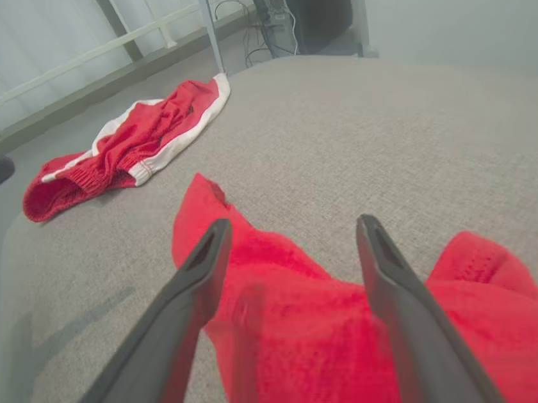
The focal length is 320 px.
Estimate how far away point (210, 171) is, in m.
0.276
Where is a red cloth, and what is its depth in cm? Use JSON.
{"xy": [294, 330], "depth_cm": 11.8}
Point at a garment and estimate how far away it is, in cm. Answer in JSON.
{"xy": [143, 138], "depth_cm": 31.5}
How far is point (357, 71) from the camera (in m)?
0.358
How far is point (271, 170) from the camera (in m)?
0.250
